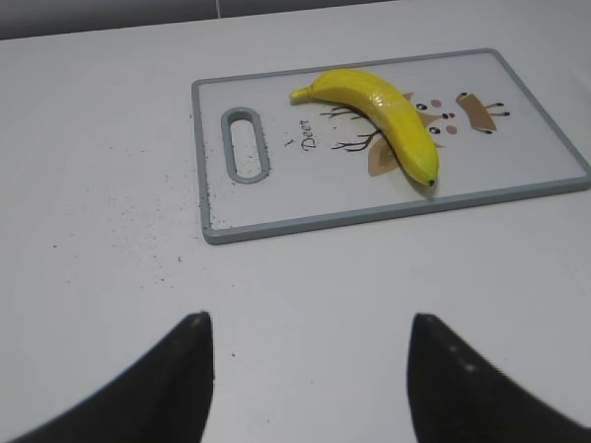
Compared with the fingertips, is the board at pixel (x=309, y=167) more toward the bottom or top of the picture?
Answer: The board at pixel (x=309, y=167) is closer to the top edge than the fingertips.
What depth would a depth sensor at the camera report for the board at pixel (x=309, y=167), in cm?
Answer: Maybe 45.8 centimeters.
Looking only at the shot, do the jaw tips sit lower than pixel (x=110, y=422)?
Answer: No.
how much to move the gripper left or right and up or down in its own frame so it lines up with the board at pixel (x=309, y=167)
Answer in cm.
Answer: It's 0.3 centimeters to the right and 3.9 centimeters down.
